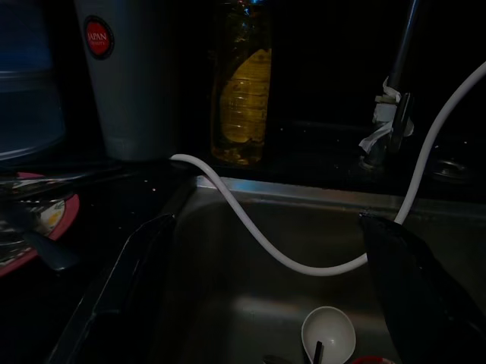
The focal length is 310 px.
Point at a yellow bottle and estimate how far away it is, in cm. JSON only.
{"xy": [241, 99], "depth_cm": 43.7}
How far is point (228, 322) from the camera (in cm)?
44.6
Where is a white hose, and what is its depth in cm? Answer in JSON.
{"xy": [250, 227], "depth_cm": 40.4}
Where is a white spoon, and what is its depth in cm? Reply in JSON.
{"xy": [327, 334], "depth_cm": 44.2}
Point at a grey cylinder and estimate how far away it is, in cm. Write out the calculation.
Position in the image: (128, 83)
Opposite edges: (91, 80), (178, 80)
Apparent size = 178 − 91 = 87 px
True size ≈ 11.0 cm
Distance = focal length × true size ÷ apparent size = 310 × 11.0 ÷ 87 = 39.2 cm
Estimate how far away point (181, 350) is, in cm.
38.6
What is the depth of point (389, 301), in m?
0.087
